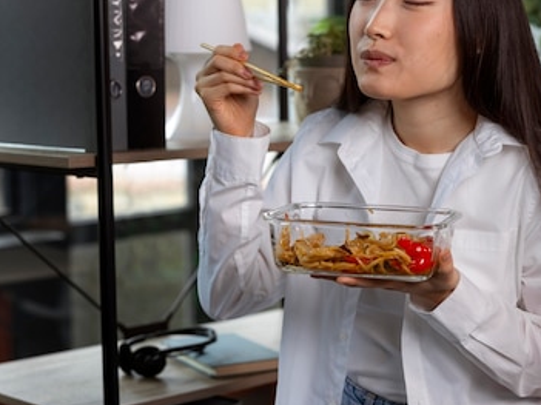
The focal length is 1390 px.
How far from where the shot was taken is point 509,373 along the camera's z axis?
61.6 inches

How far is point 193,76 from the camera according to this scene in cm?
223

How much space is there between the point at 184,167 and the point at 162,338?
81 cm

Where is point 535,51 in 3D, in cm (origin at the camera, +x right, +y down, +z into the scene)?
(32, -18, 169)

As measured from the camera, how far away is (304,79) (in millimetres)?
2301

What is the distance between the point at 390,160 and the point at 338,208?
0.32ft

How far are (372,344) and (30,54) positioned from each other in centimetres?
72

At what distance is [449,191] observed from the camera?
5.32 ft

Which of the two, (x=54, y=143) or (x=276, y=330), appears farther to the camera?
(x=276, y=330)

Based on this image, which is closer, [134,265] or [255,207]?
[255,207]

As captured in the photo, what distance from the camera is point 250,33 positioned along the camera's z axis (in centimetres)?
308

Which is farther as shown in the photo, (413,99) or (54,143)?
(54,143)

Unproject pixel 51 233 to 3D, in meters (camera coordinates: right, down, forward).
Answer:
(-0.45, 0.06, 2.89)

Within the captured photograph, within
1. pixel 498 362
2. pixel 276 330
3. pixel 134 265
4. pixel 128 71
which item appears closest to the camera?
pixel 498 362

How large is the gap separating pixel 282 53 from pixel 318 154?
37.1 inches

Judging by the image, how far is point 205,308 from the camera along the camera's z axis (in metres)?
1.74

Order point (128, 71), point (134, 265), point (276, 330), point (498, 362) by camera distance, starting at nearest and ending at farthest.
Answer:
point (498, 362), point (128, 71), point (276, 330), point (134, 265)

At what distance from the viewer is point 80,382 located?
2141 millimetres

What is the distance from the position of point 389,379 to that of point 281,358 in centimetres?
16

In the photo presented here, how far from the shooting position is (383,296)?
1680 mm

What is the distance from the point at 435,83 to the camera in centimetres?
163

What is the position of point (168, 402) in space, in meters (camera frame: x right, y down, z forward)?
(-0.15, 0.30, 2.08)

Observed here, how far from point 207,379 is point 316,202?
57cm
